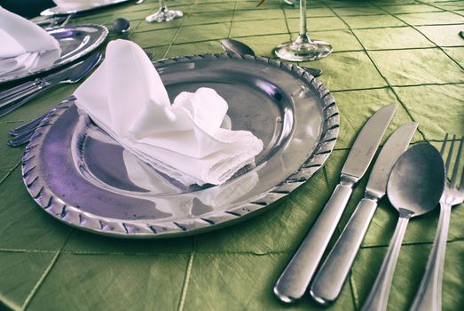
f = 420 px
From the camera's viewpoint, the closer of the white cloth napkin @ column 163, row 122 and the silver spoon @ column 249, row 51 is the white cloth napkin.
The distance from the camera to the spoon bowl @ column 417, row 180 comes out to 0.33 meters.
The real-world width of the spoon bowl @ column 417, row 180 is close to 0.04 meters.
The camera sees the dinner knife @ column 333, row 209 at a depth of 0.33 meters.
